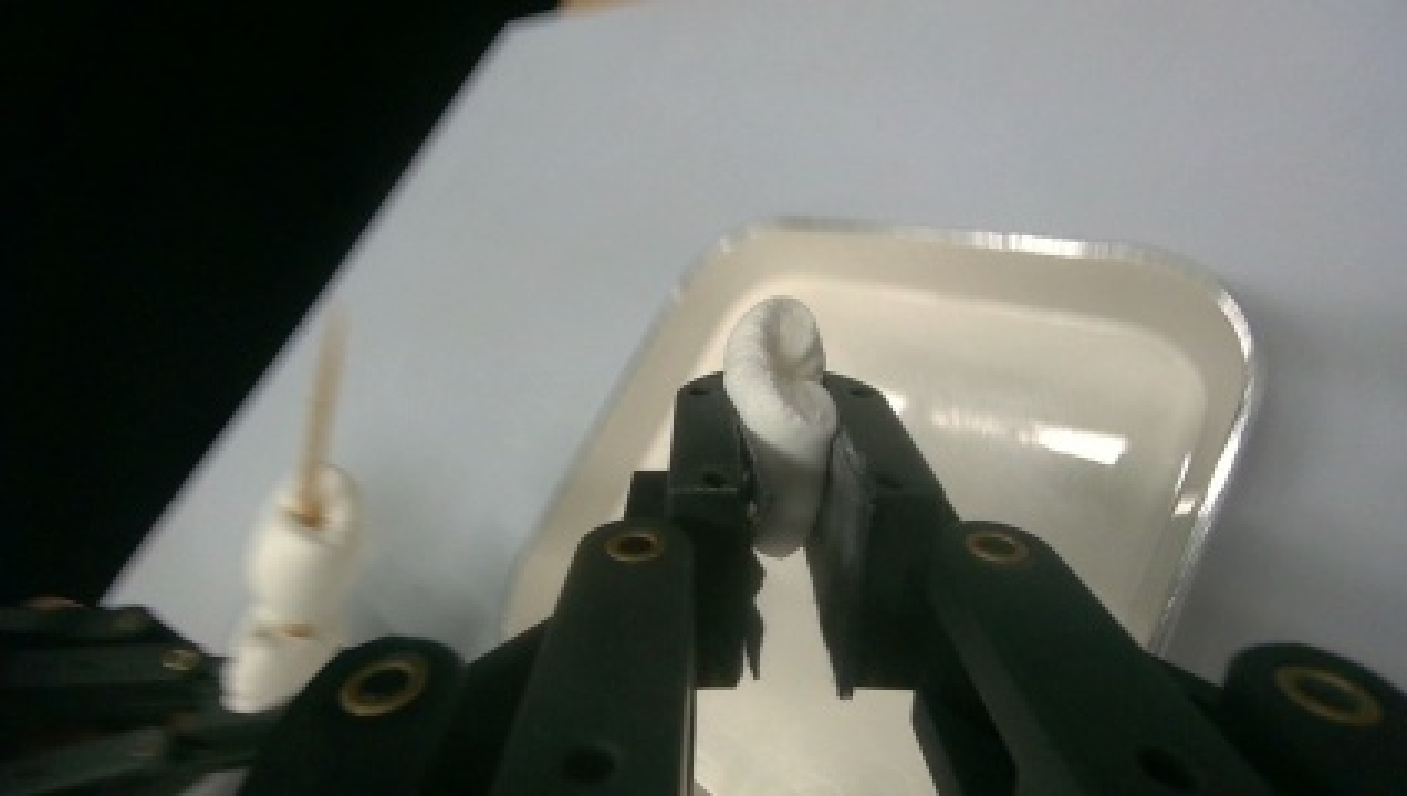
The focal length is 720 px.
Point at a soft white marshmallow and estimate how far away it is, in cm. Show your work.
Position in the image: (774, 356)
Edge pixels: (747, 432), (835, 415)
Size in pixels = sqrt((835 - 747)**2 + (432 - 415)**2) = 90 px
Physical size ~ 1.2 cm
Depth = focal length * physical size / size in pixels = 720 * 1.2 / 90 = 9.6 cm
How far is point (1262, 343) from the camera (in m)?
0.143
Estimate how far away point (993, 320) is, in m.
0.177
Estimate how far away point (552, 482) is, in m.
0.249
